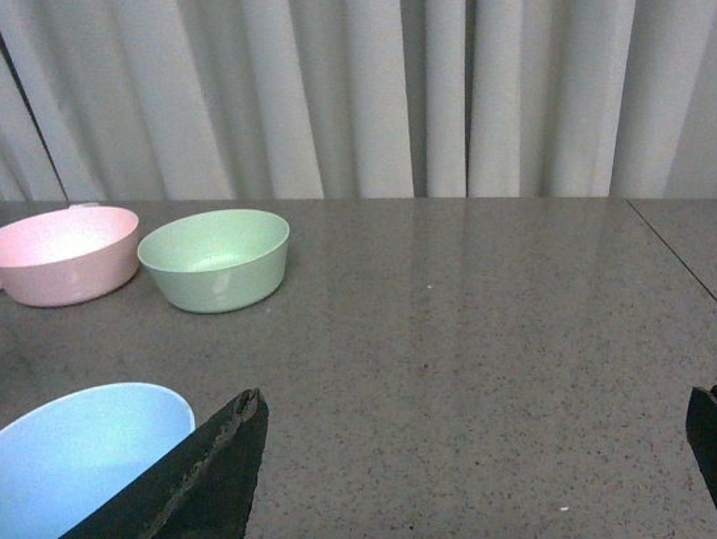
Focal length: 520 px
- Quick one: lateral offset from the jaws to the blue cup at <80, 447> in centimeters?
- left: 14.8 cm
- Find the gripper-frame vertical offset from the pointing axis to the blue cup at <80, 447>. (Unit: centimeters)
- down: 9.6 cm
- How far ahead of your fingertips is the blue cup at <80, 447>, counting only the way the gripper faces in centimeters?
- 7.4 cm
